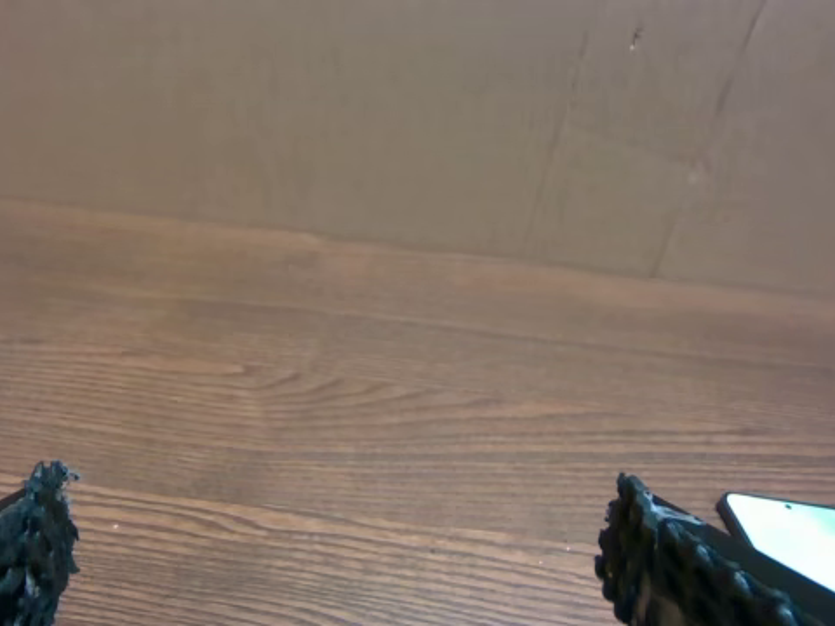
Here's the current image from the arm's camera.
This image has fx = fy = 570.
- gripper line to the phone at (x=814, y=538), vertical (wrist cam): down 18 cm
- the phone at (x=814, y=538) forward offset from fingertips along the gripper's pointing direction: 16 cm
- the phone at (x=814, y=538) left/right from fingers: right 27 cm
